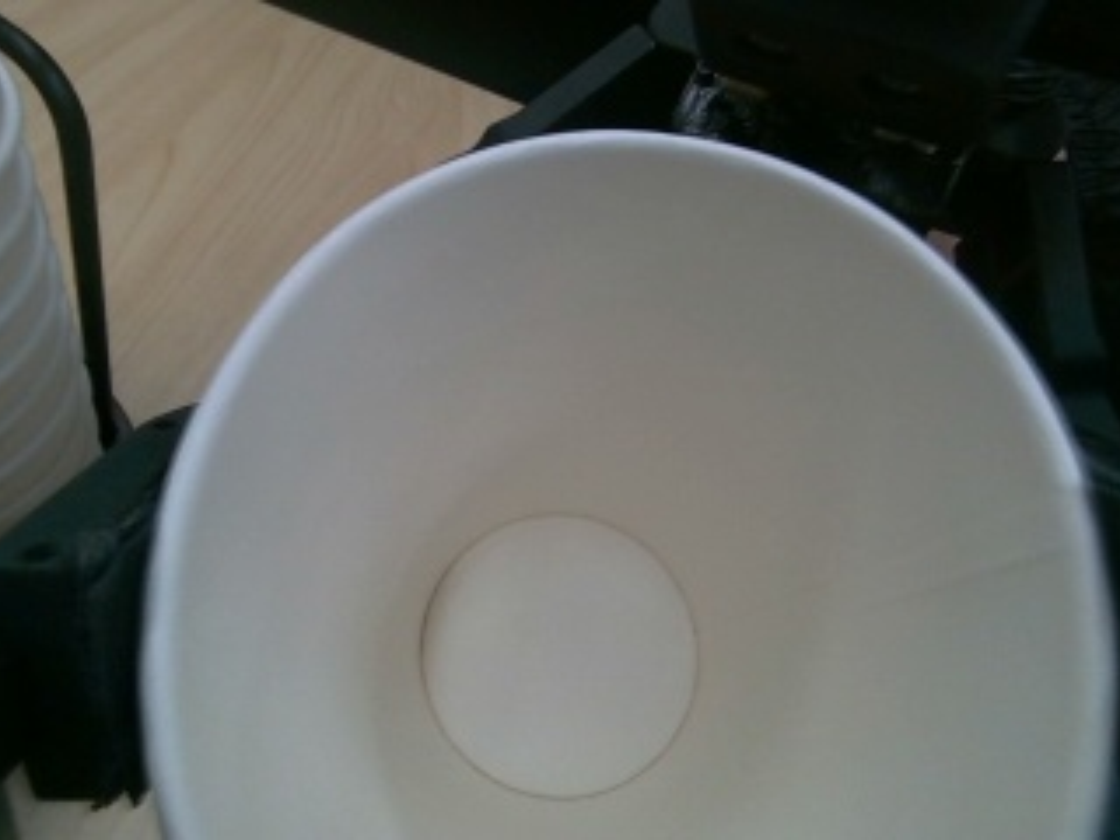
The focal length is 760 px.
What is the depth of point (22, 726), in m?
0.066
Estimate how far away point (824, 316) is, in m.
0.085
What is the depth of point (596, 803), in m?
0.128
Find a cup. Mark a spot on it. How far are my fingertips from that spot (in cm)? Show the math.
Where the fingertips would meet: pixel (585, 433), depth ≈ 11.2 cm
Cup: pixel (565, 645), depth ≈ 13.6 cm
Ahead = object depth - fingertip depth = 13.6 - 11.2 = 2.4 cm
Right of the fingertips ≈ -0.1 cm
Down from the fingertips ≈ 3.8 cm
Distance = √(ahead² + right² + down²) = √(2.4² + (-0.1)² + 3.8²) = 4.5 cm
